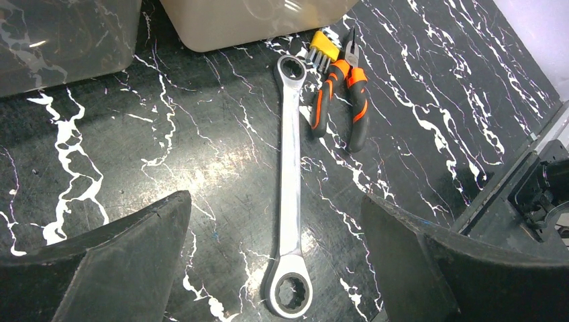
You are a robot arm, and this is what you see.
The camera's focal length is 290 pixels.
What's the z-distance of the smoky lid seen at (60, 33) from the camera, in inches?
Looks like 6.2 inches.

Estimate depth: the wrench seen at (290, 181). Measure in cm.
It's 25.1 centimetres away.

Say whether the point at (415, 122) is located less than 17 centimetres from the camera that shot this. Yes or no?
No

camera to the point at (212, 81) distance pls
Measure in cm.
Roughly 25.4 centimetres from the viewpoint.

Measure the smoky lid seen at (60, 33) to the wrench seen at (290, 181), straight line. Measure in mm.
Just about 182 millimetres.

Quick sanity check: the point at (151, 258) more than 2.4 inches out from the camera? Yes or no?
Yes

